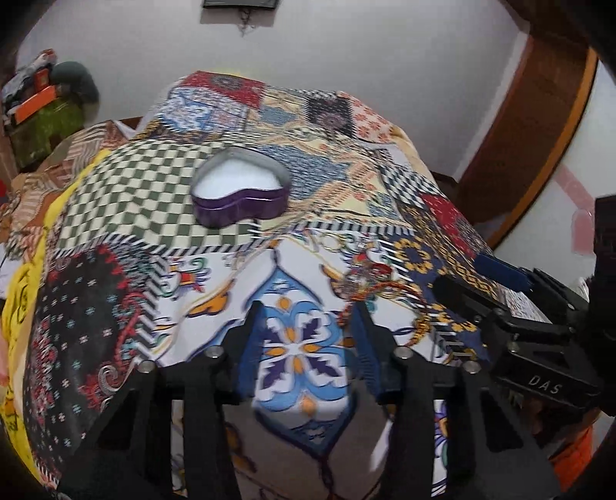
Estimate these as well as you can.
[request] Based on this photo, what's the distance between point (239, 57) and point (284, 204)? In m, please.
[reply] 1.321 m
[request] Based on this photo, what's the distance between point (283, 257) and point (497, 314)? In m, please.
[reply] 0.142 m
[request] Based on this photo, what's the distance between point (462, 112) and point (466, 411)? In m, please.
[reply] 2.179 m
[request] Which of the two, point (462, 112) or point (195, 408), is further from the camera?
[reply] Point (462, 112)
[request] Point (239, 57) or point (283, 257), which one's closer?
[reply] Point (283, 257)
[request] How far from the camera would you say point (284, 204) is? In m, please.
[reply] 0.228 m
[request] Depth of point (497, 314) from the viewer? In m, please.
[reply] 0.090 m
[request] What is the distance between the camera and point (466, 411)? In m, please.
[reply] 0.043 m
